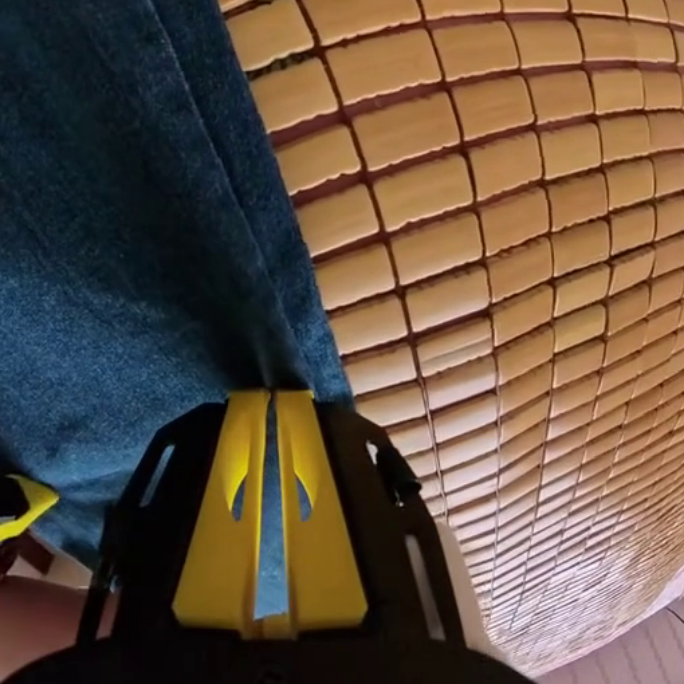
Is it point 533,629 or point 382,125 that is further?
point 533,629

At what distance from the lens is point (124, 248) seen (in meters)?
0.143

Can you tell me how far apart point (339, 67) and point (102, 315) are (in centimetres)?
15.4

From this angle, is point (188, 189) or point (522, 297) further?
point (522, 297)

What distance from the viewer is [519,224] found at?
0.622 feet

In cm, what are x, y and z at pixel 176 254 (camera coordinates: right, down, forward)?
(-7.1, -4.0, 15.0)

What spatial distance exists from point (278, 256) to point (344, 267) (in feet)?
0.110

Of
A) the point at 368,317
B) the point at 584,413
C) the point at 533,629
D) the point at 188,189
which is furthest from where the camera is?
the point at 533,629

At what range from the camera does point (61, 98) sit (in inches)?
4.14

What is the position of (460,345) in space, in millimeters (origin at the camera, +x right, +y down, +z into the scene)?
(70, 1, 217)

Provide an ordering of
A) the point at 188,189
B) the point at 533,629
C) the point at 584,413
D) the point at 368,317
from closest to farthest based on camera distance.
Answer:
the point at 188,189, the point at 368,317, the point at 584,413, the point at 533,629

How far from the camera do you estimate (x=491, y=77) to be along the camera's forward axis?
15.0 centimetres

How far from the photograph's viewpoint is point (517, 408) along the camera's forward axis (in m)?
0.256

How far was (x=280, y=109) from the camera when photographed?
0.458 feet

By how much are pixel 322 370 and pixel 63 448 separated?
16.5 centimetres

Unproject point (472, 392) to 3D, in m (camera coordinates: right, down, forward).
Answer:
(0.085, 0.031, 0.237)

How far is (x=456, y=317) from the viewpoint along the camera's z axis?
8.16 inches

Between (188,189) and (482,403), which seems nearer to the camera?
(188,189)

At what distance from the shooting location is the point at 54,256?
0.441 feet

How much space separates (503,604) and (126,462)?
0.536 m

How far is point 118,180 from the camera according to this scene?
0.423 ft

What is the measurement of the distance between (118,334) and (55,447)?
95mm

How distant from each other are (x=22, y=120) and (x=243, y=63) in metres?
0.096
